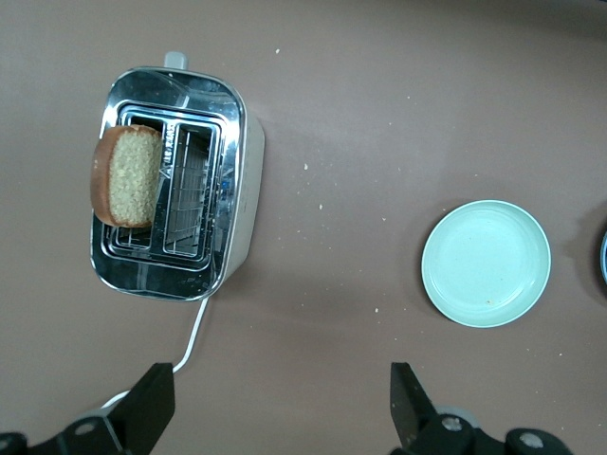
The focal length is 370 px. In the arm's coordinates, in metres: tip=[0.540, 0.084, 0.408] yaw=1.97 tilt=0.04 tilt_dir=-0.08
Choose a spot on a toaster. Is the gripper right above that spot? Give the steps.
Toaster: pixel (237, 200)
Where the gripper would land: (305, 238)
Offset right in the image ~ -0.068 m
Offset up in the image ~ 0.068 m
Image right, in the arm's axes = (cos(yaw), sin(yaw)) = (cos(1.97), sin(1.97)) = (-0.389, 0.921)
Image up, in the arm's axes = (-sin(yaw), cos(yaw)) = (-0.921, -0.389)
Move = offset right * image right + offset up * image up = -0.068 * (-0.389, 0.921) + 0.068 * (-0.921, -0.389) = (-0.036, -0.089) m
Target = tip + move = (0.540, 0.084) + (-0.036, -0.089) = (0.504, -0.005) m
Length of the move = sqrt((-0.036)**2 + (-0.089)**2) = 0.096 m
Lined up (within 0.02 m)? 0.096 >= 0.02, so no
